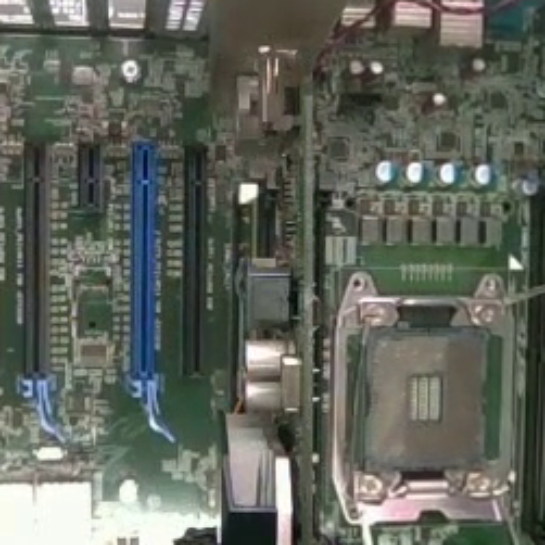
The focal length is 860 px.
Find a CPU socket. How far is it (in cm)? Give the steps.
Position in the image: (420, 363)
Edge pixels: (418, 517), (424, 295)
Size in pixels = sqrt((424 - 418)**2 + (517 - 295)**2) = 222 px
Real size ~ 9.0 cm
Depth = focal length * real size / size in pixels = 860 * 9.0 / 222 = 34.9 cm
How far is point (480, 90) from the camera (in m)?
0.351
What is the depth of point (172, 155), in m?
0.336
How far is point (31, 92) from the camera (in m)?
0.331
